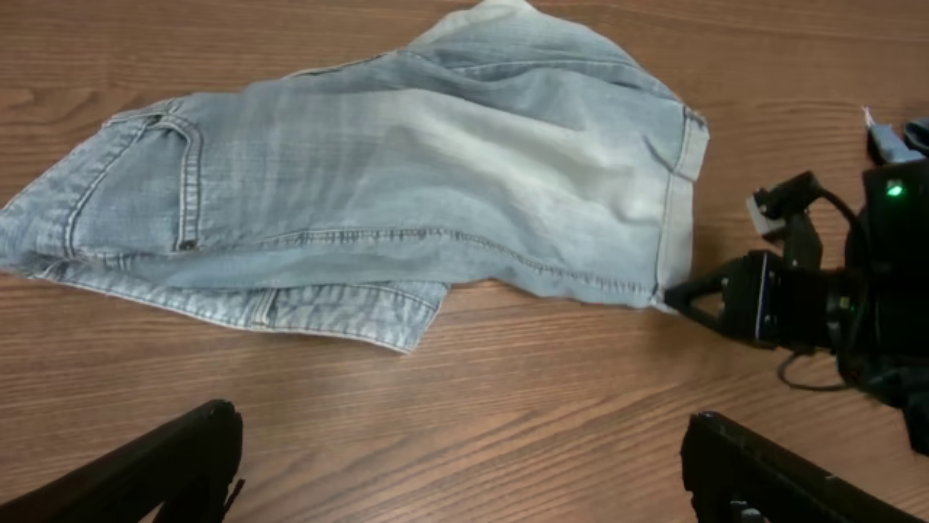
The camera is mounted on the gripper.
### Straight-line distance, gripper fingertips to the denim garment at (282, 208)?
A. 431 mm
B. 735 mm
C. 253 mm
C. 253 mm

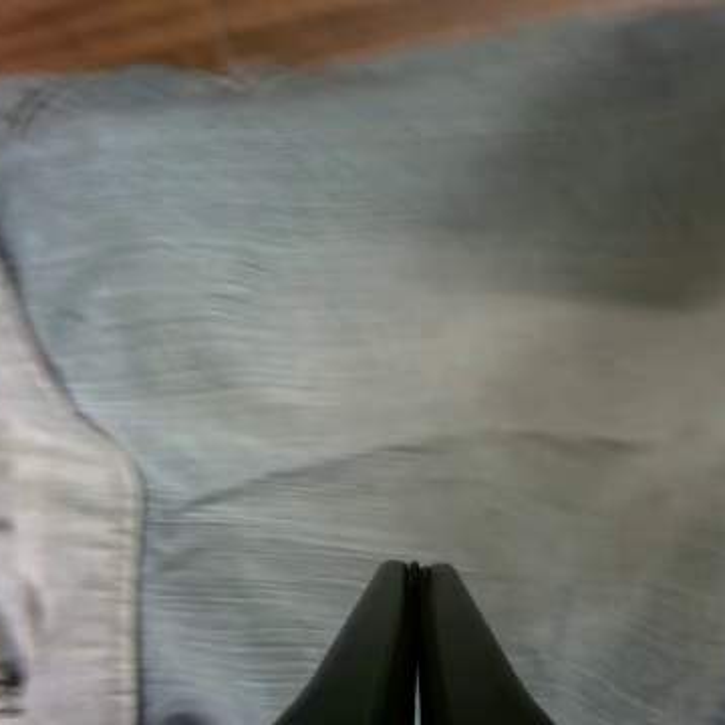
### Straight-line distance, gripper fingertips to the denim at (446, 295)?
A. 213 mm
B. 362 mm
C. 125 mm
C. 125 mm

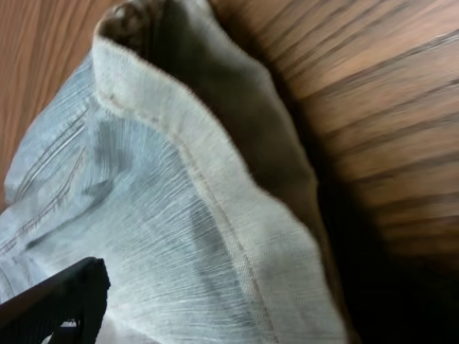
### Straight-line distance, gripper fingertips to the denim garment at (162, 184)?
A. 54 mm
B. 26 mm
A. 54 mm

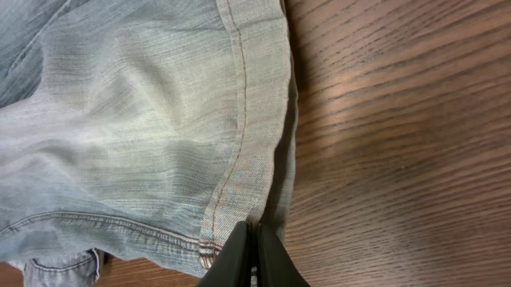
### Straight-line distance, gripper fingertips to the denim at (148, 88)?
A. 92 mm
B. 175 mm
B. 175 mm

